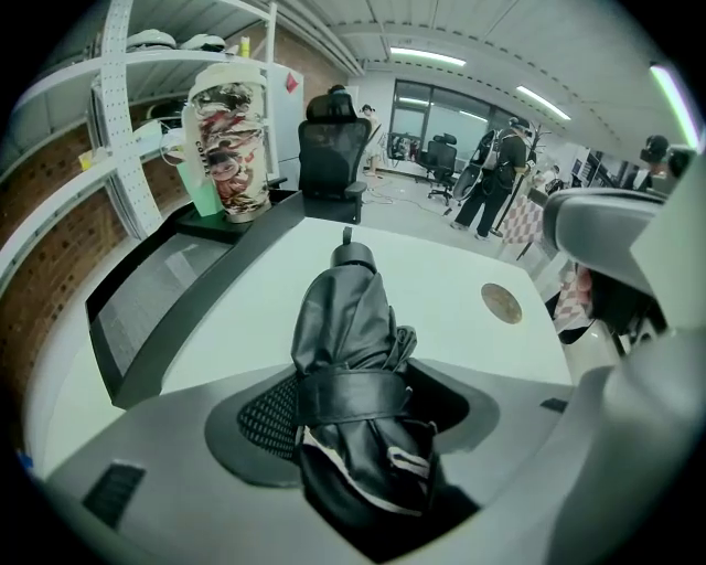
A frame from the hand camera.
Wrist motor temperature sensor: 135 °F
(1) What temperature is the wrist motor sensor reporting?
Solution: The wrist motor sensor is reporting 135 °F.
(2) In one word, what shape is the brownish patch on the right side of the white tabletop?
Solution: Round
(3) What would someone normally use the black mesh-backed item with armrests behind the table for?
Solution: It is normally used for sitting on, such as when working at a desk.
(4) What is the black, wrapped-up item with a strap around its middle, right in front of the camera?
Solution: It is a folded umbrella.
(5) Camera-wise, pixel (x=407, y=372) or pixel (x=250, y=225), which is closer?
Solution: pixel (x=407, y=372)
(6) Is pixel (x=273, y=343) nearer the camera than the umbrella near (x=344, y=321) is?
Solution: no
